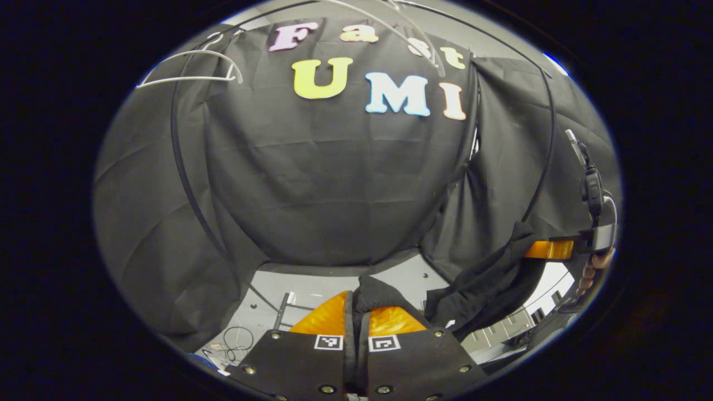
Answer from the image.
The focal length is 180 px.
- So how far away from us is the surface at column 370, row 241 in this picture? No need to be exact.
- 120 cm
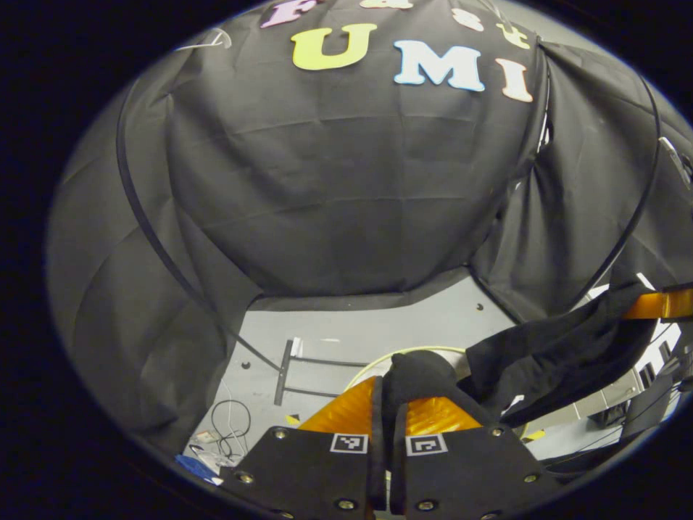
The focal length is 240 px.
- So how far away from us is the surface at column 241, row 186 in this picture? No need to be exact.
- 83 cm
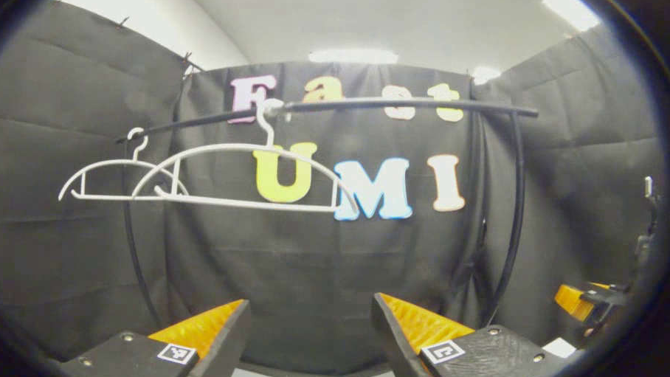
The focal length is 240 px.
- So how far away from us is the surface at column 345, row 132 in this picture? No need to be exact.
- 111 cm
